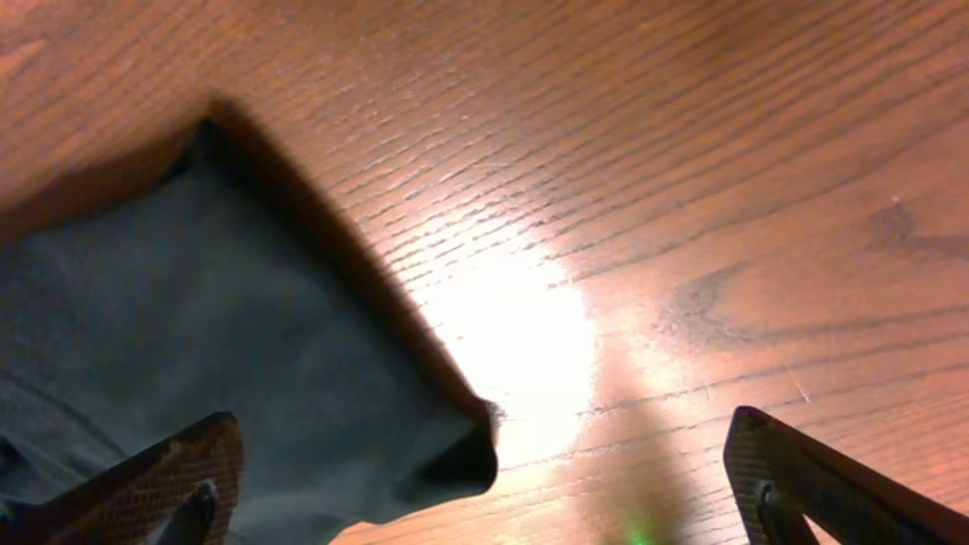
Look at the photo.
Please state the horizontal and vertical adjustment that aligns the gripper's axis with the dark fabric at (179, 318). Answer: left 12.6 centimetres, then down 3.2 centimetres
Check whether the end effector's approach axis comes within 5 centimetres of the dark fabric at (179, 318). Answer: no
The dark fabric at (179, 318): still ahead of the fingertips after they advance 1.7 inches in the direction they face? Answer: yes
